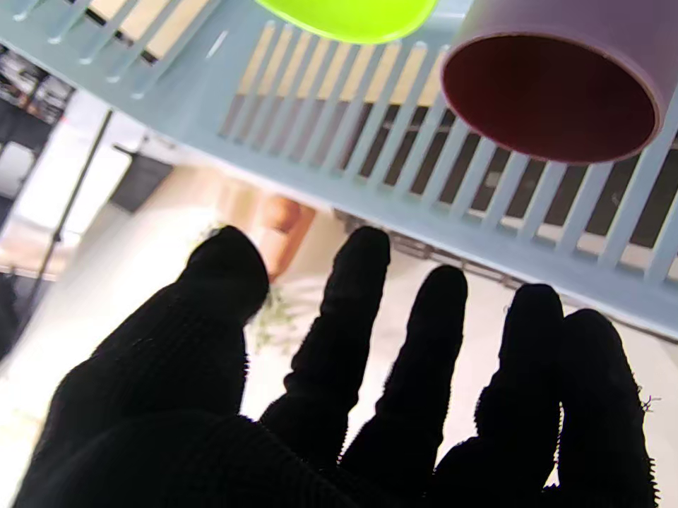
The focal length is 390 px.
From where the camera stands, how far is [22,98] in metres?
2.799

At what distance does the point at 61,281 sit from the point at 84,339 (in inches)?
8.23

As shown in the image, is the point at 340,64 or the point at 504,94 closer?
the point at 504,94

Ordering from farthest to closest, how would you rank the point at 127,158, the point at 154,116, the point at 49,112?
the point at 49,112 > the point at 127,158 > the point at 154,116

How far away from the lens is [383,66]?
278 mm

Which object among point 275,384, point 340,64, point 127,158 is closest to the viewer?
point 340,64

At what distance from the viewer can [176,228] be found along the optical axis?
729mm

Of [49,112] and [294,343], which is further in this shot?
[49,112]

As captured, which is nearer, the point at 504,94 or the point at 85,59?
the point at 504,94

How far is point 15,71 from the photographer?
287.2 cm

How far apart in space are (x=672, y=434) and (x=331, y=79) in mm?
368

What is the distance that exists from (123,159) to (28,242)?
1.939 metres

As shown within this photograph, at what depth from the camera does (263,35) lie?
329 millimetres

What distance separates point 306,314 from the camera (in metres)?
0.554

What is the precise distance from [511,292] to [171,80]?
0.369 meters

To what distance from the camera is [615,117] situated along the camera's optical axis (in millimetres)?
131

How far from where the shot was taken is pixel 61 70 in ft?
0.941

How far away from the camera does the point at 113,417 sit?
6.1 centimetres

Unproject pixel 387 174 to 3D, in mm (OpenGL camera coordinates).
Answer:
(33, 53, -257)

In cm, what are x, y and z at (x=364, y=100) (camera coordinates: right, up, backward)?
(1.9, 10.9, -27.6)

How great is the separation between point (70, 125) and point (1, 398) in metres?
1.970

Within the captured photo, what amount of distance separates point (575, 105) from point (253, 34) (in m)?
0.274

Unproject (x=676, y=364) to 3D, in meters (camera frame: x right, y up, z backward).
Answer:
(0.263, -0.086, -0.277)
